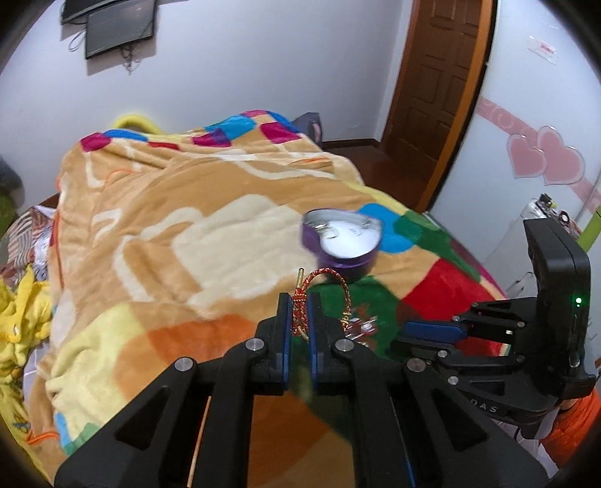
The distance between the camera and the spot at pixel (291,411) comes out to 13.1 centimeters.
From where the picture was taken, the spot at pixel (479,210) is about 91.4 centimeters away.
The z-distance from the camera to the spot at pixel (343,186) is 39.5 centimeters.
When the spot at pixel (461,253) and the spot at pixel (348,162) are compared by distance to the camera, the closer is the spot at pixel (461,253).
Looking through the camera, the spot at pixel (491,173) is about 78.5 centimeters away.
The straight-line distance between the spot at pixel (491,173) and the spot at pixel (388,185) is 85.8 centimeters.
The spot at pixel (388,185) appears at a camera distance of 159.6 centimeters.
